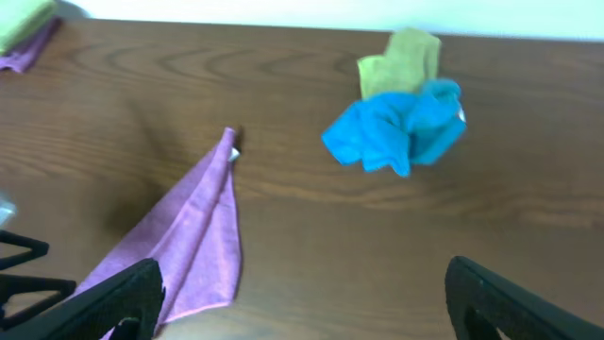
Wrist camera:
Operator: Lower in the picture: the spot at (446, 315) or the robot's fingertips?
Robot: the spot at (446, 315)
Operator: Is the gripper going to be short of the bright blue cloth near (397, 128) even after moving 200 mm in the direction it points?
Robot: yes
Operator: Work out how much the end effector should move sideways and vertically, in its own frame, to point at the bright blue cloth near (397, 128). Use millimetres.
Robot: 138 mm right, 59 mm down
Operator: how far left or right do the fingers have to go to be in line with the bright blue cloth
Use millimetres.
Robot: 138 mm right
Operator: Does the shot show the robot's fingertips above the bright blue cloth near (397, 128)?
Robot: no
